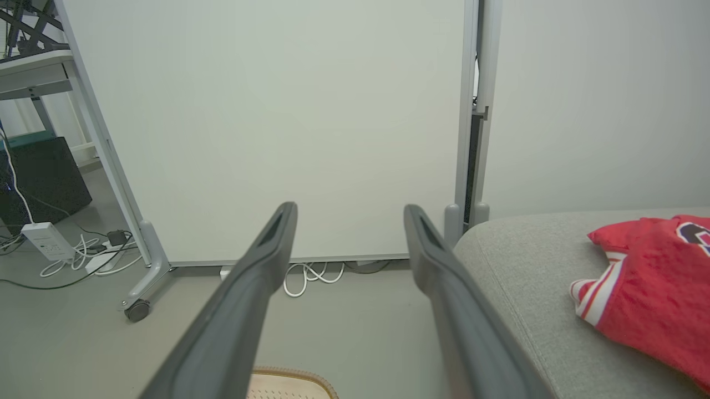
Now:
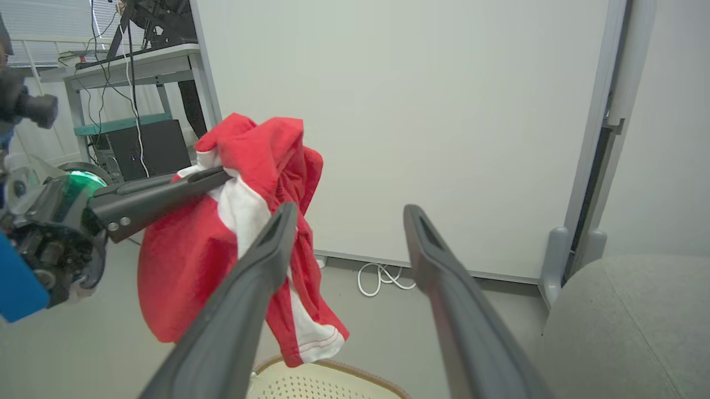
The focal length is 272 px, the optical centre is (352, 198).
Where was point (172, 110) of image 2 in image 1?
[56, 126]
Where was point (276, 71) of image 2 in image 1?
[164, 76]
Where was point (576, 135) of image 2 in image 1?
[453, 123]
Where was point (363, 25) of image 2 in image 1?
[250, 28]
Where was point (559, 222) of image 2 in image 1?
[450, 200]
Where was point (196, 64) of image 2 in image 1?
[73, 73]
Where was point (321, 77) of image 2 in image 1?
[215, 81]
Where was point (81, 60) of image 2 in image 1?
out of view
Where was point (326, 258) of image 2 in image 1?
hidden
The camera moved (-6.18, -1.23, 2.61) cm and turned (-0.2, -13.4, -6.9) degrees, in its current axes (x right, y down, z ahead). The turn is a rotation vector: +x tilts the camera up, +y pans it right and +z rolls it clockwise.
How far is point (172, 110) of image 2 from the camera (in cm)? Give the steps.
In image 1: (56, 126)
Lens distortion: too large to triangulate
Estimated depth ≈ 207.3 cm
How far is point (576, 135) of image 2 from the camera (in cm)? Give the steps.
In image 1: (453, 123)
Lens distortion: too large to triangulate
Estimated depth ≈ 56.8 cm
